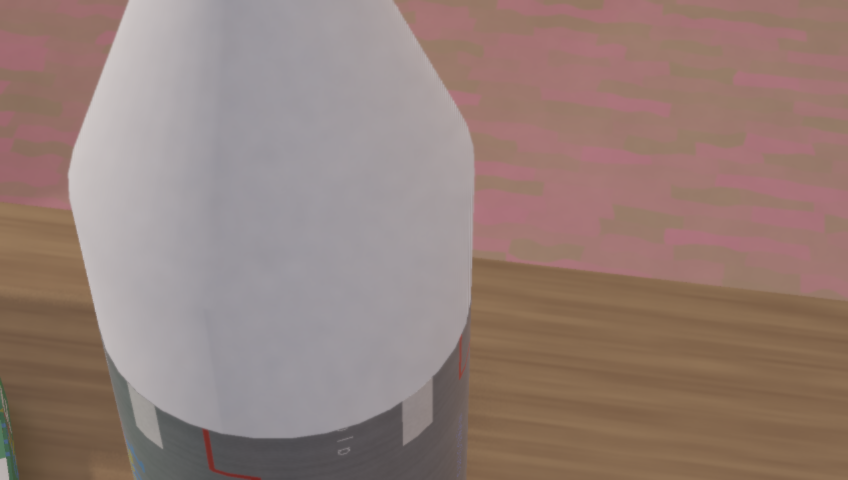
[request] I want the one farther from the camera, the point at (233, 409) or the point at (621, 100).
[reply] The point at (621, 100).
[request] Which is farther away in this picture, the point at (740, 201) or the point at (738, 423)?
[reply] The point at (740, 201).
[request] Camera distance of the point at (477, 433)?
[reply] 48.9 centimetres.
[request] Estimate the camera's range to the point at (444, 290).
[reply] 30.0 centimetres.
